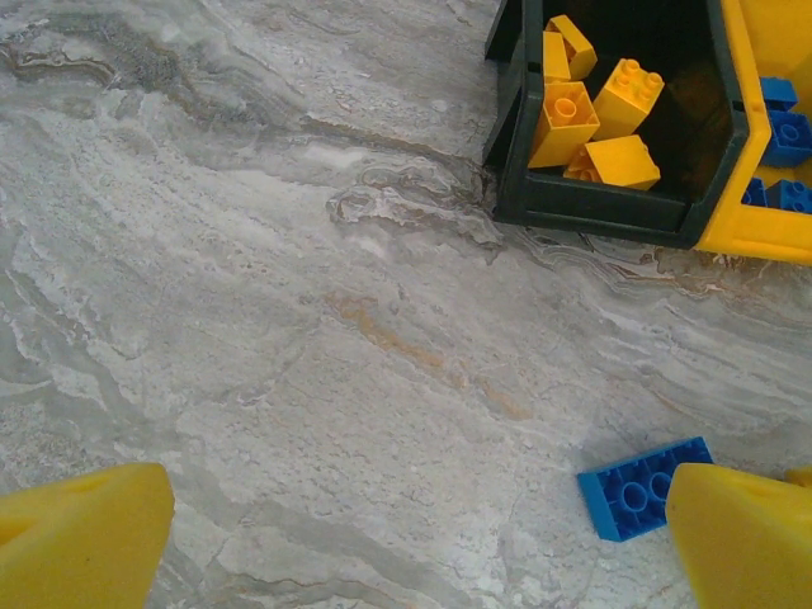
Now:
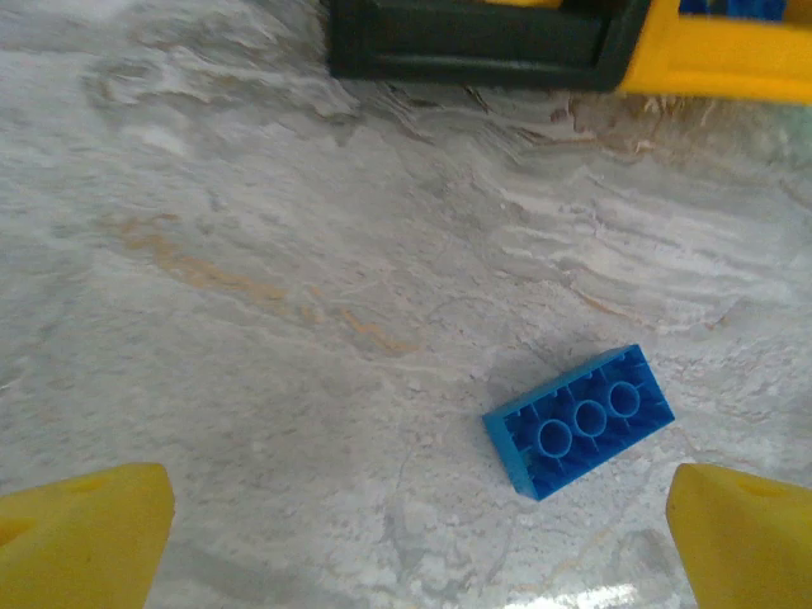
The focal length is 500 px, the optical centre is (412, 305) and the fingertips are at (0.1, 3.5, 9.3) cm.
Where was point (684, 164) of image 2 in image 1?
[743, 305]
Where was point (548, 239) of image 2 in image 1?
[633, 349]
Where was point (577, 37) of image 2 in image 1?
[667, 211]
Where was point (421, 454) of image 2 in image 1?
[529, 496]
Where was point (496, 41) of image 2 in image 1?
[609, 209]
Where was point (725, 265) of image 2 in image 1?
[775, 389]
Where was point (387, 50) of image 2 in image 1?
[534, 208]
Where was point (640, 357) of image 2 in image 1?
[703, 447]
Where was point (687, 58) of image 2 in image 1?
[747, 232]
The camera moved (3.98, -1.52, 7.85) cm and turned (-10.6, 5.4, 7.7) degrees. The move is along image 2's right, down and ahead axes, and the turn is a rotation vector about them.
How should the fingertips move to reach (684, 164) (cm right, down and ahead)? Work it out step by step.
Same point in image 1: (743, 305)
Lens distortion: small, but there's too little parallax to triangulate reliably
Depth ~ 24.1 cm
Right of the camera ~ 13.3 cm
Down from the camera ~ -6.9 cm
From the fingertips = (right, down, depth) - fingertips = (13.3, -6.9, 24.1) - (0.1, 3.5, 9.3) = (13.2, -10.4, 14.8) cm
Would the fingertips close on that exact spot? no
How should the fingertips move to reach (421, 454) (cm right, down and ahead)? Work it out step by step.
Same point in image 1: (529, 496)
Lens distortion: small
With the camera's turn undone = (529, 496) rotated by (10.6, -5.4, -7.7) degrees = (493, 381)
Disparity in y = 381 - 454 = -73 px
Pixels from centre = 381 - 305 = 76 px
Depth = (focal length * move down - pixels from centre * move ahead) / disparity = (500 * (-1.52) - 76 * 7.85) / (-73) = (-760 - 596.6) / (-73) = -1356.6 / (-73) = 18.6 cm
Right of the camera = (x - centre x) * depth / focal length = (421 - 412) * 18.6 / 500 = 0.3 cm
Down from the camera = (y - centre y) * depth / focal length = (454 - 305) * 18.6 / 500 = 5.5 cm
From the fingertips = (right, down, depth) - fingertips = (0.3, 5.5, 18.6) - (0.1, 3.5, 9.3) = (0.2, 2.0, 9.3) cm
Would the fingertips close on that exact spot? no
